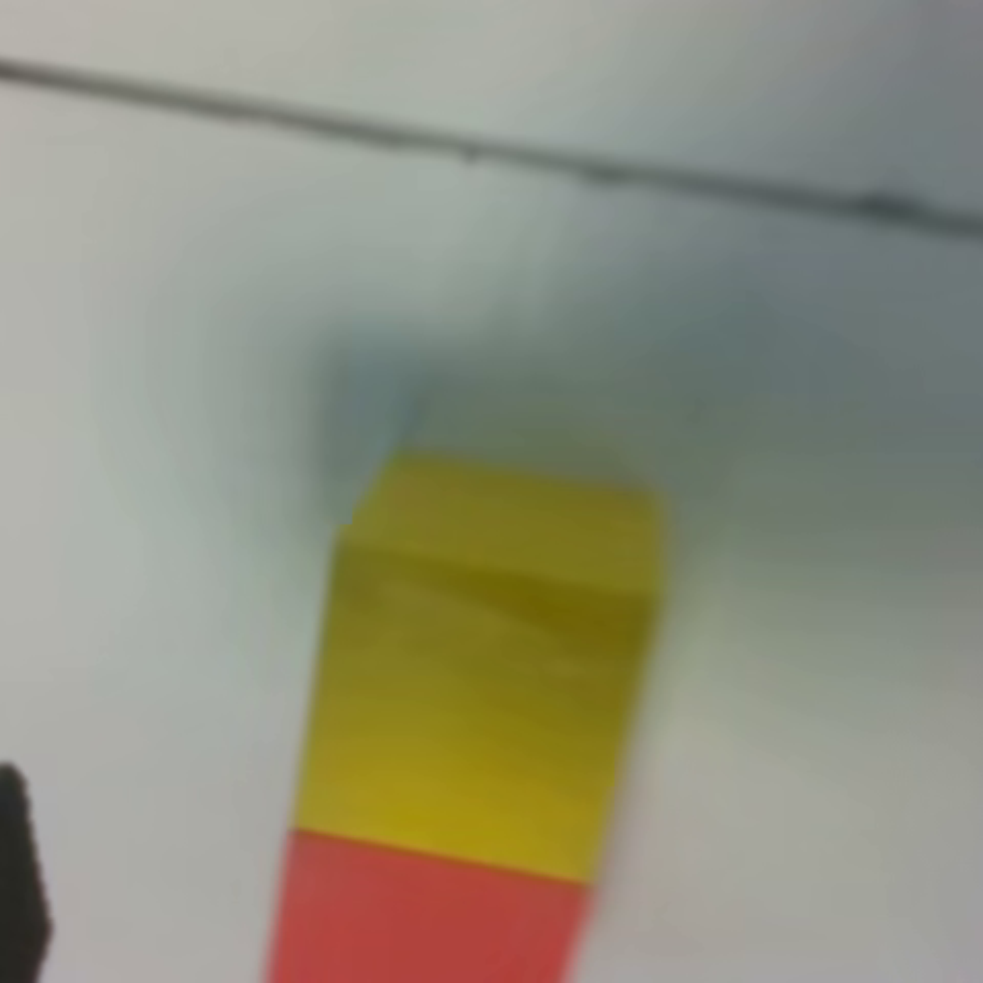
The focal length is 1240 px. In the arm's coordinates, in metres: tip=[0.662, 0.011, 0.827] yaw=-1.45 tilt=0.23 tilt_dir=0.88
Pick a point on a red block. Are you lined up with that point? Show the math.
Red block: at (367, 912)
Going straight down, the gripper lands at: (541, 680)
Offset right in the picture: about -0.022 m
Offset up in the picture: about -0.035 m
Picture right, in the arm's axes = (cos(yaw), sin(yaw)) = (cos(-1.45), sin(-1.45)) = (0.121, -0.993)
Picture up, in the arm's axes = (-sin(yaw), cos(yaw)) = (0.993, 0.121)
Move = offset right * picture right + offset up * picture up = -0.022 * (0.121, -0.993) + (-0.035) * (0.993, 0.121) = (-0.037, 0.018) m
New position = tip + move = (0.662, 0.011) + (-0.037, 0.018) = (0.625, 0.029) m
Distance to move = sqrt((-0.037)^2 + 0.018^2) = 0.041 m
Lined up (within 0.02 m)? 0.041 >= 0.02, so no
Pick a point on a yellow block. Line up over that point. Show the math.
Yellow block: at (494, 594)
Going straight down, the gripper lands at: (541, 680)
Offset right in the picture: about -0.006 m
Offset up in the picture: about 0.011 m
Picture right, in the arm's axes = (cos(yaw), sin(yaw)) = (cos(-1.45), sin(-1.45)) = (0.121, -0.993)
Picture up, in the arm's axes = (-sin(yaw), cos(yaw)) = (0.993, 0.121)
Move = offset right * picture right + offset up * picture up = -0.006 * (0.121, -0.993) + 0.011 * (0.993, 0.121) = (0.010, 0.007) m
New position = tip + move = (0.662, 0.011) + (0.010, 0.007) = (0.672, 0.018) m
Distance to move = sqrt(0.010^2 + 0.007^2) = 0.012 m
Lined up already (within 0.02 m)? 0.012 < 0.02, so yes
